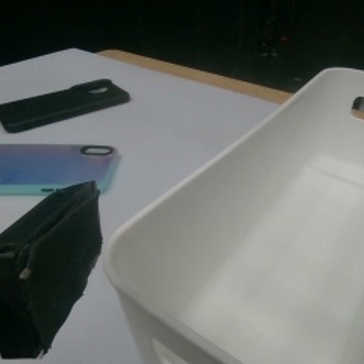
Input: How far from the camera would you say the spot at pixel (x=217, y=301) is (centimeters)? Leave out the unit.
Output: 20.9
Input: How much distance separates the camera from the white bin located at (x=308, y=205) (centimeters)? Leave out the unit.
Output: 27.7
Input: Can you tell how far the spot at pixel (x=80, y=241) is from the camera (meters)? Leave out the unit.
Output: 0.082
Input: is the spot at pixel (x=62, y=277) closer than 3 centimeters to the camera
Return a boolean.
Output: False
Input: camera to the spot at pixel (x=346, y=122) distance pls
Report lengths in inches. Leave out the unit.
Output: 11.7
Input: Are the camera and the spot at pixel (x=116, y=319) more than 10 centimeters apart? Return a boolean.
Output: True
